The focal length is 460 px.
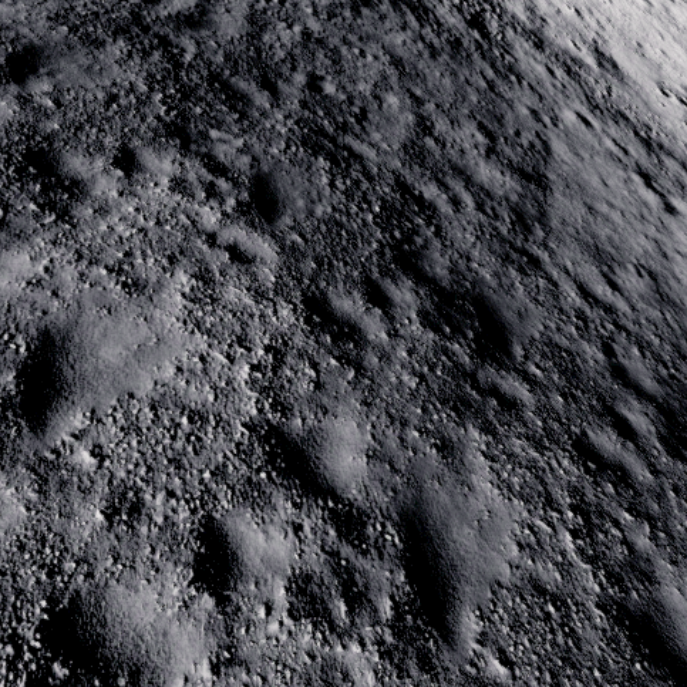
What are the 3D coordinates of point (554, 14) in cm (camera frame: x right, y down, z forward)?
(968, -1491, 2086)

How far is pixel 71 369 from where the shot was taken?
4.77 metres

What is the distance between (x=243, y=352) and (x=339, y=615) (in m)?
2.95

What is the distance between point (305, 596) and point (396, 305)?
414 centimetres

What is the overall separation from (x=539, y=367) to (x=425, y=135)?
6742 millimetres

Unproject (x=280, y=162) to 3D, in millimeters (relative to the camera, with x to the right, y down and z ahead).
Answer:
(-1047, -3130, 8302)

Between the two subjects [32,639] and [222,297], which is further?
[222,297]

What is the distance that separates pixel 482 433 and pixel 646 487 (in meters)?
2.41

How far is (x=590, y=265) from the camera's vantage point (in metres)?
9.53

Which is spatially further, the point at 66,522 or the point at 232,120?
the point at 232,120

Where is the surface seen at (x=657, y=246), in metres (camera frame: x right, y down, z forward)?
(8.28, -2.53, 11.41)

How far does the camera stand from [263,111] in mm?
9169

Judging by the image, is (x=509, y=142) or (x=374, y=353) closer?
(x=374, y=353)

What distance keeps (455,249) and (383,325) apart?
287 cm

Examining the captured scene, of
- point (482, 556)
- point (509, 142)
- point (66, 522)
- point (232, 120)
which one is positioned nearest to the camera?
point (66, 522)

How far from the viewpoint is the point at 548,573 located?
4492 millimetres

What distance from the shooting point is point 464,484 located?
16.4 feet

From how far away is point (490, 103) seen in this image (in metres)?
13.6

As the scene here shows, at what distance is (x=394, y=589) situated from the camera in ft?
13.2

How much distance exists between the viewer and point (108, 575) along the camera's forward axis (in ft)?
12.0

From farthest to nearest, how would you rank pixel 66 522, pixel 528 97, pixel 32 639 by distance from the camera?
pixel 528 97 > pixel 66 522 > pixel 32 639

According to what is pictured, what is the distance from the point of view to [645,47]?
72.0ft

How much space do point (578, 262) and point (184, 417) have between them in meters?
8.53
